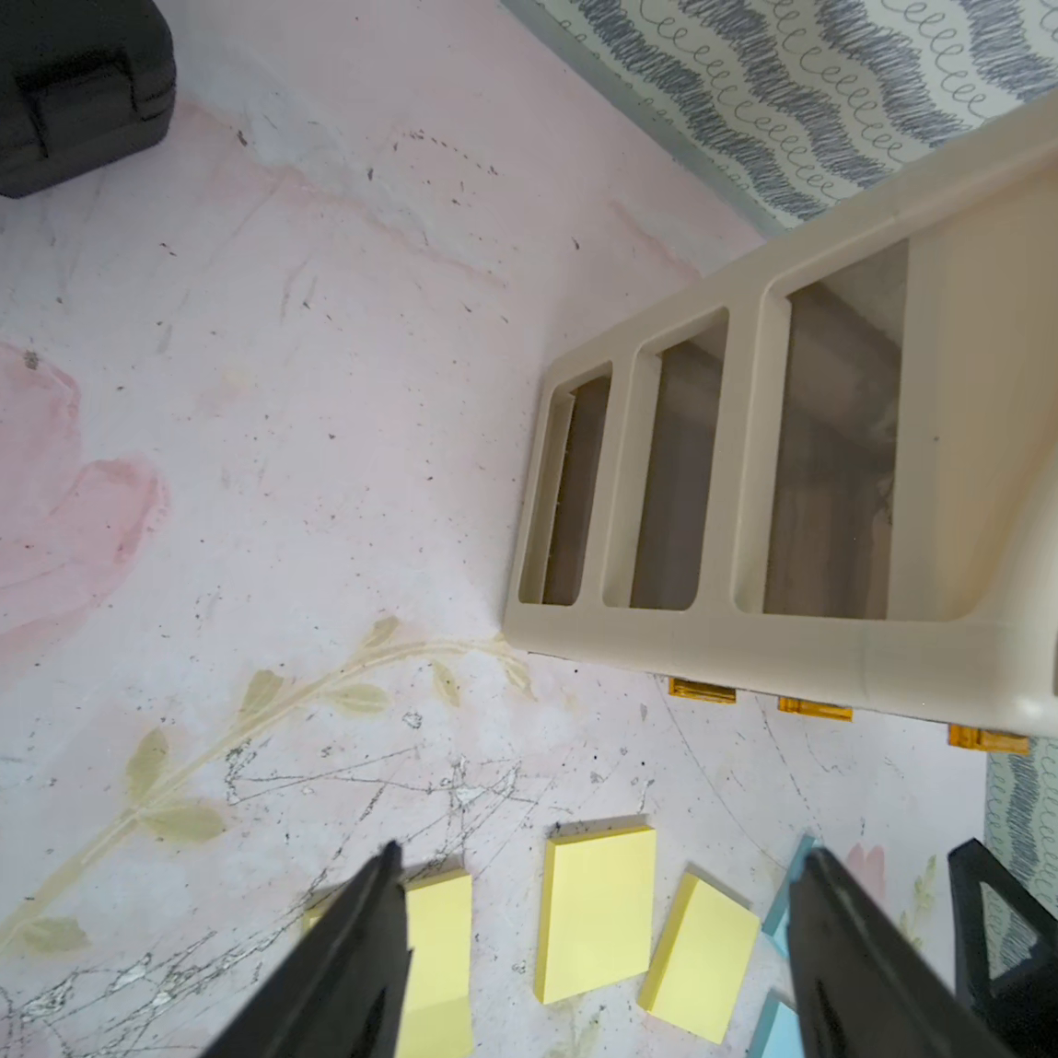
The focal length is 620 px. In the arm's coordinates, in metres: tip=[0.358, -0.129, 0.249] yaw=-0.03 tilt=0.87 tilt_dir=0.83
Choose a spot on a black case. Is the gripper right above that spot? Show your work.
Black case: at (38, 86)
Spot straight below the gripper: (282, 723)
Error right in the picture ~ -0.096 m
Error up in the picture ~ 0.196 m
Picture right, in the arm's axes = (cos(yaw), sin(yaw)) = (cos(-0.03), sin(-0.03)) = (1.000, -0.030)
Picture up, in the arm's axes = (-sin(yaw), cos(yaw)) = (0.030, 1.000)
Move = error right * picture right + error up * picture up = -0.096 * (1.000, -0.030) + 0.196 * (0.030, 1.000) = (-0.090, 0.199) m
Goal = tip + move = (0.358, -0.129) + (-0.090, 0.199) = (0.268, 0.070) m
Distance to move = sqrt((-0.090)**2 + 0.199**2) = 0.218 m
Lined up (within 0.02 m)? 0.218 >= 0.02, so no
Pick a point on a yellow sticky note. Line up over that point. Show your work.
Yellow sticky note: at (597, 895)
Spot straight below the gripper: (282, 723)
Error right in the picture ~ 0.170 m
Error up in the picture ~ -0.103 m
Picture right, in the arm's axes = (cos(yaw), sin(yaw)) = (cos(-0.03), sin(-0.03)) = (1.000, -0.030)
Picture up, in the arm's axes = (-sin(yaw), cos(yaw)) = (0.030, 1.000)
Move = error right * picture right + error up * picture up = 0.170 * (1.000, -0.030) + (-0.103) * (0.030, 1.000) = (0.167, -0.108) m
Goal = tip + move = (0.358, -0.129) + (0.167, -0.108) = (0.525, -0.237) m
Distance to move = sqrt(0.167**2 + (-0.108)**2) = 0.199 m
Lined up already (within 0.02 m)? 0.199 >= 0.02, so no
